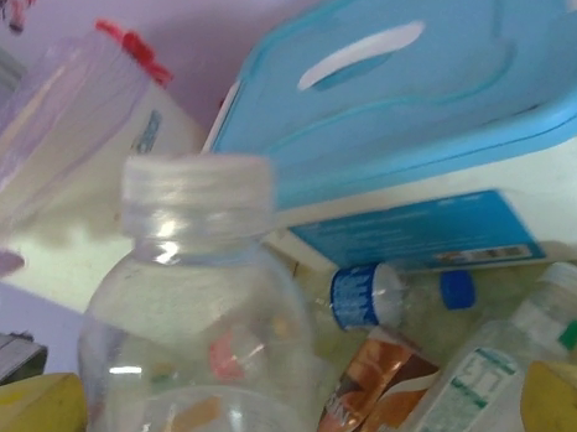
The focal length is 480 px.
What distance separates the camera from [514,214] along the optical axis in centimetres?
31.5

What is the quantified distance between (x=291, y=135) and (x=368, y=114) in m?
0.072

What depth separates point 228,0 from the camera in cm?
53.2

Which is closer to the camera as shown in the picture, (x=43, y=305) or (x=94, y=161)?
(x=94, y=161)

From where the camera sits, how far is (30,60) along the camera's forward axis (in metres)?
0.709

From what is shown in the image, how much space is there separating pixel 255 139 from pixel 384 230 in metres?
0.129

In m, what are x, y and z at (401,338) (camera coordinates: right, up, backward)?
(0.085, -0.092, -0.363)

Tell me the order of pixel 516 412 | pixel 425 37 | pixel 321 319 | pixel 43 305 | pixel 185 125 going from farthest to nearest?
pixel 43 305 → pixel 185 125 → pixel 321 319 → pixel 425 37 → pixel 516 412

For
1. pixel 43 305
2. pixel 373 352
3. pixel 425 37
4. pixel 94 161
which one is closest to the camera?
pixel 425 37

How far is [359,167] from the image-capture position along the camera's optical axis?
11.47 inches

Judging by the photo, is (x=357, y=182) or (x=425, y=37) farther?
(x=425, y=37)

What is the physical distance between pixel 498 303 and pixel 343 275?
127 mm

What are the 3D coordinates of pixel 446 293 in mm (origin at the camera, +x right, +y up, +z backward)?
(122, -60, -373)

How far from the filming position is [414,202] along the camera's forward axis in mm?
328

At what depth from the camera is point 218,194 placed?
0.404ft

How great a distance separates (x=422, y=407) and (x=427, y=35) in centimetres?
24.7

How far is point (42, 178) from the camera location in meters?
0.366

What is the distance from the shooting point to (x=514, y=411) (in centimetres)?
28.9

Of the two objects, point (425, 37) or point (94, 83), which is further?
point (94, 83)

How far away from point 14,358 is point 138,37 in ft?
1.840

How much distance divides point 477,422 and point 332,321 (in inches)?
6.75

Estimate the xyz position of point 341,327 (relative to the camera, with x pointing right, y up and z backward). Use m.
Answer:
(0.046, -0.097, -0.424)

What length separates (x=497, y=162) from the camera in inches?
10.52
